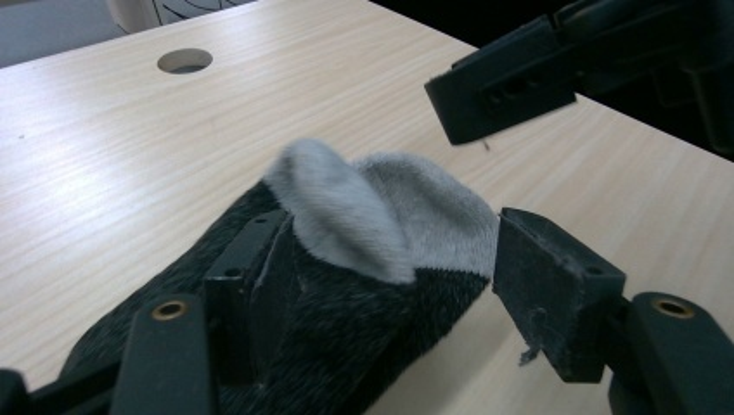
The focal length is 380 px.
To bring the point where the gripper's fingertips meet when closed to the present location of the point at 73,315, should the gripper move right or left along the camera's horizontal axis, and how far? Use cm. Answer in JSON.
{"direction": "left", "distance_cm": 15.5}

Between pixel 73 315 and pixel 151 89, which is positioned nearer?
pixel 73 315

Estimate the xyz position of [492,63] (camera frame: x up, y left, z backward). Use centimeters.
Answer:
(4.8, -4.2, -12.5)

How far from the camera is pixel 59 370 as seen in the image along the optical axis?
16.8 centimetres

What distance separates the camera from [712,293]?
223 millimetres

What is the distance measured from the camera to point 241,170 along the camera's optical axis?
0.26 metres

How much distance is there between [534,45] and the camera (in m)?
0.12

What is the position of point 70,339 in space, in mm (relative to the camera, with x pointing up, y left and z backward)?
(-63, 141, -177)

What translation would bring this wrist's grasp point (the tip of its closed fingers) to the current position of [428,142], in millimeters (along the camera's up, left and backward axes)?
(59, -39, -184)

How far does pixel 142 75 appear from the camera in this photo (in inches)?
13.11

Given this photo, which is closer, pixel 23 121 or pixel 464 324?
pixel 464 324

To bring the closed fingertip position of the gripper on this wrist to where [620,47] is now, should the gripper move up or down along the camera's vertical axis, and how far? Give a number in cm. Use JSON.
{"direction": "up", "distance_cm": 5.7}

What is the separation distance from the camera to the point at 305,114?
31.0 cm

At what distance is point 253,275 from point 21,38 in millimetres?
2218

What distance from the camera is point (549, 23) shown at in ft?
0.39

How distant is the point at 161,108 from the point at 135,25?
161.9cm

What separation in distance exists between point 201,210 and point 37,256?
0.286ft

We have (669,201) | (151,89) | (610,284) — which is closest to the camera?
(610,284)

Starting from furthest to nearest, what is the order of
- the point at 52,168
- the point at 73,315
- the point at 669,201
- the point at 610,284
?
1. the point at 669,201
2. the point at 52,168
3. the point at 73,315
4. the point at 610,284

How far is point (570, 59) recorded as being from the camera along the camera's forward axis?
0.12 m

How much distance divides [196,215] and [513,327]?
19.6 centimetres

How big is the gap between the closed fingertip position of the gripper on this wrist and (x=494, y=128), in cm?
5.4

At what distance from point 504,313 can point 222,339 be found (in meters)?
0.17

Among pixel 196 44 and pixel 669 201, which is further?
pixel 196 44

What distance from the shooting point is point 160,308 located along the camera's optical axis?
67mm

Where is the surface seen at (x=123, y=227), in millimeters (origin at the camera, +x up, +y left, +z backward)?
(-12, 145, -223)

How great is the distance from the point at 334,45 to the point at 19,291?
32.8 cm
